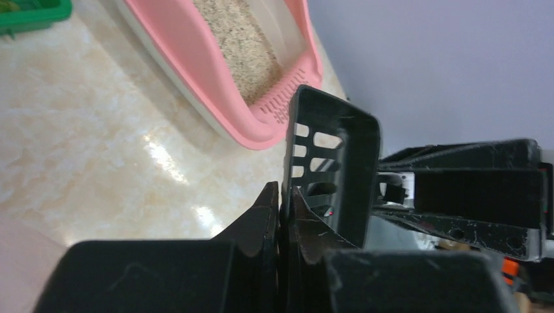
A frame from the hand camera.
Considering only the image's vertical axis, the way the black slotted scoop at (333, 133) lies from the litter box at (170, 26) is down.
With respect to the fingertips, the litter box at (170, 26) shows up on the left side of the frame.
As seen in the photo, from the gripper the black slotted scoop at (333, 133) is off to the right.
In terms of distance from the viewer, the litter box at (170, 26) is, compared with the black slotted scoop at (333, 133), farther.
